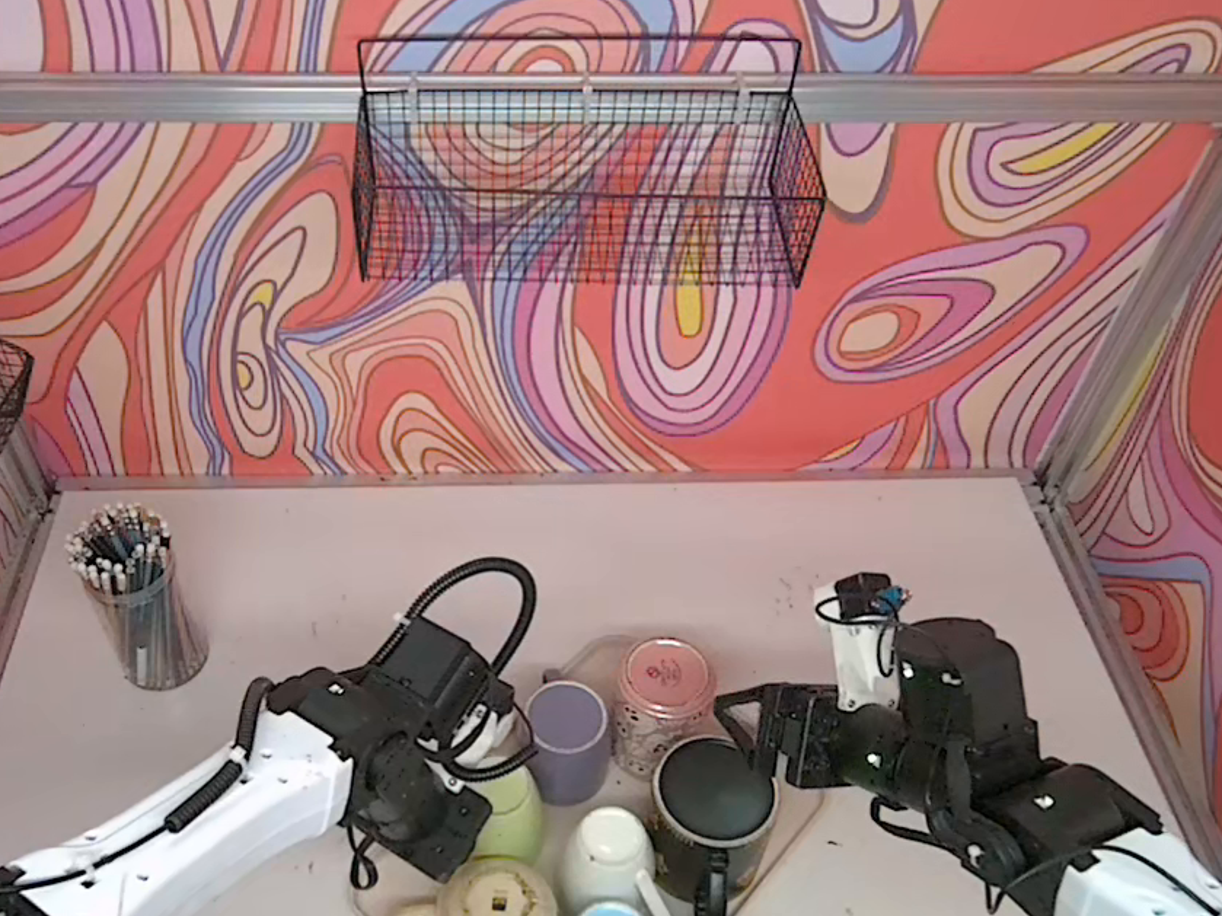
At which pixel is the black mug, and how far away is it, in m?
(710, 829), 0.826 m
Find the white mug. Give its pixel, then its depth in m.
(608, 855), 0.822 m
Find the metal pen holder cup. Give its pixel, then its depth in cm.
(156, 638), 100.8 cm
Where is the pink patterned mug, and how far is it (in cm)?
(663, 685), 91.9 cm
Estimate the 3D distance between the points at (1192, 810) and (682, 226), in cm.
74.1
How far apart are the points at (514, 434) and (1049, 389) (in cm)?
59.9
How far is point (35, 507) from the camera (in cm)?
125.0
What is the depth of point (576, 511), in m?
1.256
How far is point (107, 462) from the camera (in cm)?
124.8
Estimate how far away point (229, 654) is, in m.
1.081
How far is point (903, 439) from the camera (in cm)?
125.1
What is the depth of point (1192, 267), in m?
1.027
